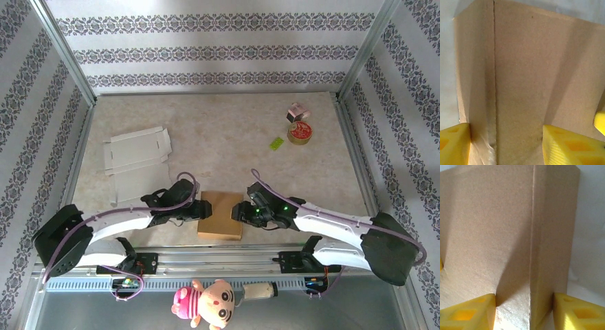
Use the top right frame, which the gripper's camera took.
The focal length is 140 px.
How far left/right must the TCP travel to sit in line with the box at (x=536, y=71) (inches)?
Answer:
Right by 0.7 in
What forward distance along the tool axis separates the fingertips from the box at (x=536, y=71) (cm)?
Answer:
0.7 cm
